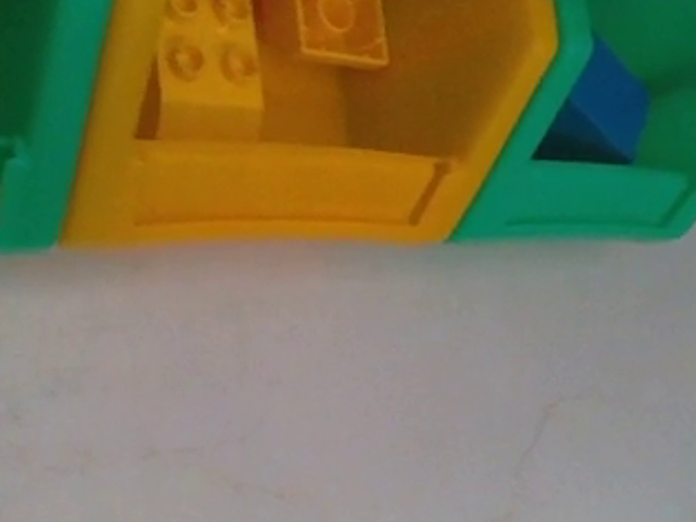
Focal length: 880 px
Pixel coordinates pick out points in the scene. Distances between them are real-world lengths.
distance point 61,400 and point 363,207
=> 9.7 centimetres.
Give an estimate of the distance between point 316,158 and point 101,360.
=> 7.8 centimetres.
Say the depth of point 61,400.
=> 22.1 centimetres.
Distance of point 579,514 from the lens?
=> 32.9 centimetres.
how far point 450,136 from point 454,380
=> 9.1 centimetres.
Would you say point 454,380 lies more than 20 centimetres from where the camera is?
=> Yes.
